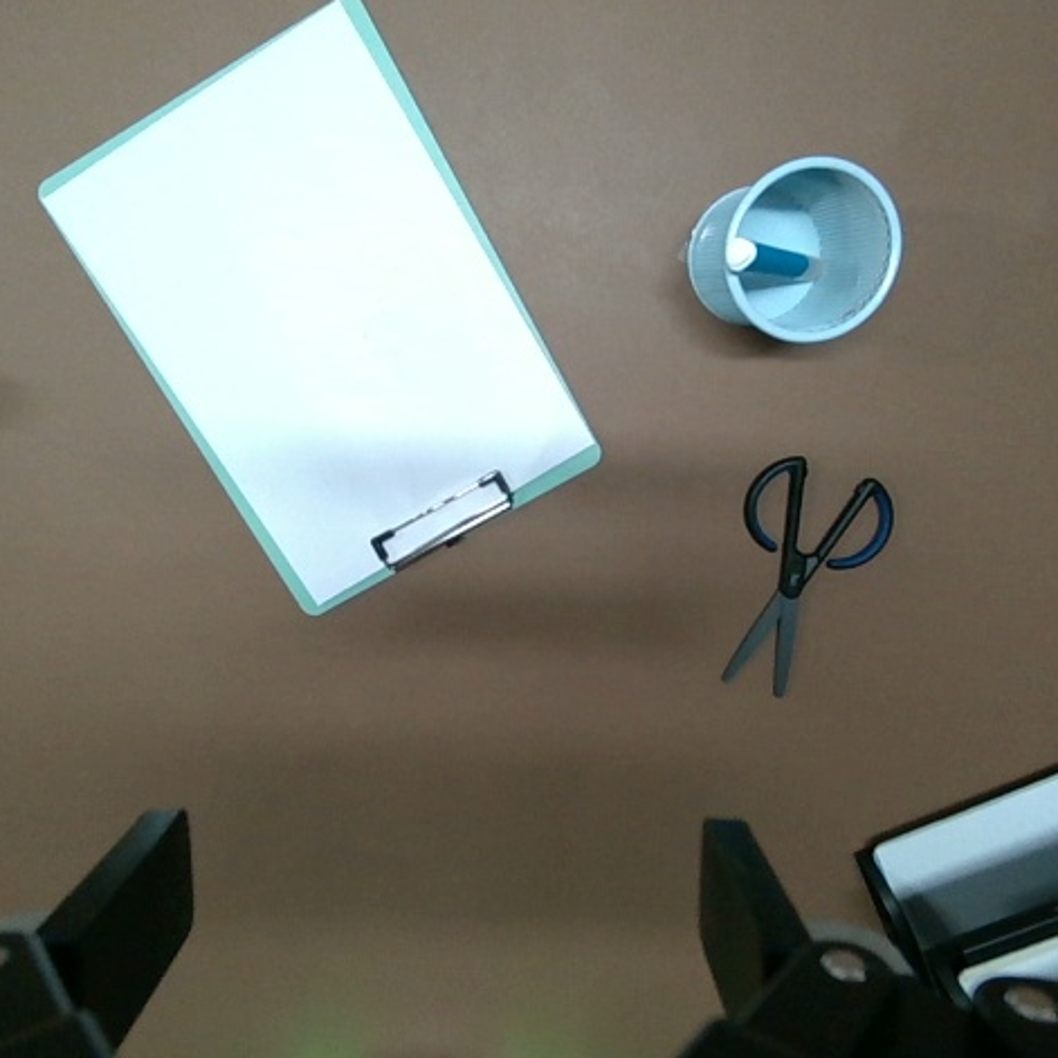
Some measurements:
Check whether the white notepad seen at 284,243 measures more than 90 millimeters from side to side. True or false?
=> true
